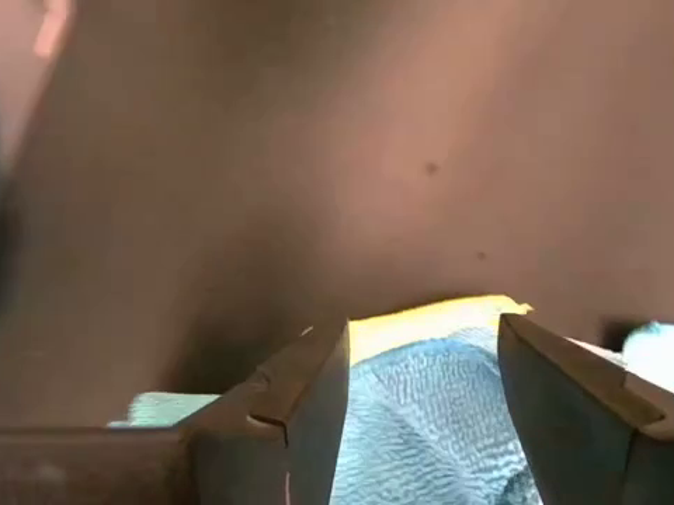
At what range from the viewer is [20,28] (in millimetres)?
176

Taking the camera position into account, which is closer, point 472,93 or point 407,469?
point 407,469

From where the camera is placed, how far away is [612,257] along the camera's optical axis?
20.4cm

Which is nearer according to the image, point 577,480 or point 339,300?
point 577,480

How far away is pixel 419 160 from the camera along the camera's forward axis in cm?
19.4

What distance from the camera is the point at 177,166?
0.185m

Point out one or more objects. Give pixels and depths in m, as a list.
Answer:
- blue cloth (421, 407): 0.162 m

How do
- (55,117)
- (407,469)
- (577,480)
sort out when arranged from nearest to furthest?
(577,480)
(407,469)
(55,117)

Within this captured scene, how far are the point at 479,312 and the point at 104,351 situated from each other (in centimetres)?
14.8

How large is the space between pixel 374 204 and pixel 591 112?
11.4 centimetres

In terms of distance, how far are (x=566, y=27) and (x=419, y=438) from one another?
0.193 m

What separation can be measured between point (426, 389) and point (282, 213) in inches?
3.51

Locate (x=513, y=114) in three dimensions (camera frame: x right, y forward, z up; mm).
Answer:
(80, 199, 63)

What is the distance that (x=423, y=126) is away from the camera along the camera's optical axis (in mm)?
194

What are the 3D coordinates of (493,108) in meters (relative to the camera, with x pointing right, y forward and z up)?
(0.070, 0.198, 0.065)

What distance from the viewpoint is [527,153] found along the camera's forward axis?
19.9 centimetres

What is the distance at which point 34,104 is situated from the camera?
0.586 ft

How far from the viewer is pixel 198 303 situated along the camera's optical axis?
185 millimetres
